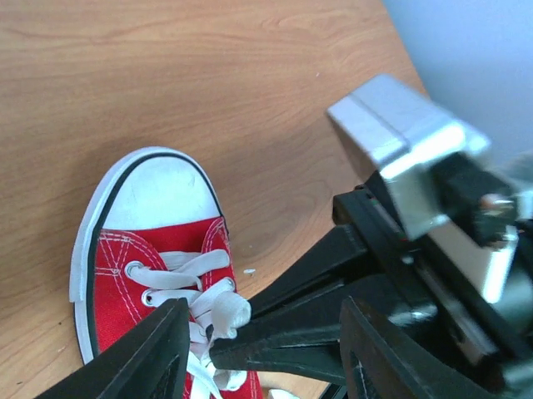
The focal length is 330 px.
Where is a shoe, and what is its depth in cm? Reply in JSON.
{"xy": [152, 244], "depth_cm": 17.2}
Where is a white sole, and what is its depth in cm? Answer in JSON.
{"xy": [98, 199], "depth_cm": 16.9}
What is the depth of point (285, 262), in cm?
27.2
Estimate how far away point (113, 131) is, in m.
0.22
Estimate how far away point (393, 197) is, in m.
0.09
